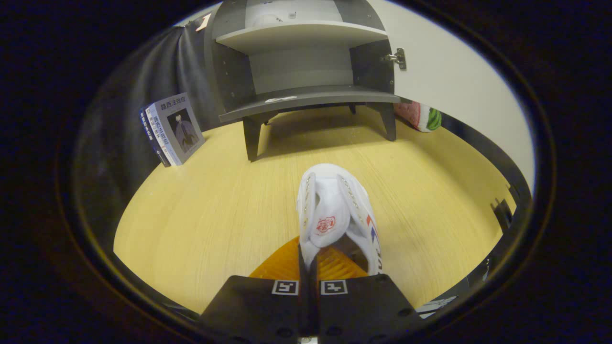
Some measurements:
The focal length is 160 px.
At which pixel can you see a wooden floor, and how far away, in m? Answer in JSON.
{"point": [201, 215], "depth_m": 0.215}
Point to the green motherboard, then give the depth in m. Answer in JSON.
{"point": null, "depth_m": null}
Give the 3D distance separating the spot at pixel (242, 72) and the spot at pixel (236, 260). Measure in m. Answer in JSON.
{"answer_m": 0.469}
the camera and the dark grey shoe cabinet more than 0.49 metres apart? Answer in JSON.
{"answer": false}
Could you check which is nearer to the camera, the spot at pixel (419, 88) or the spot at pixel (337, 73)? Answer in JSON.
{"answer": "spot at pixel (419, 88)"}
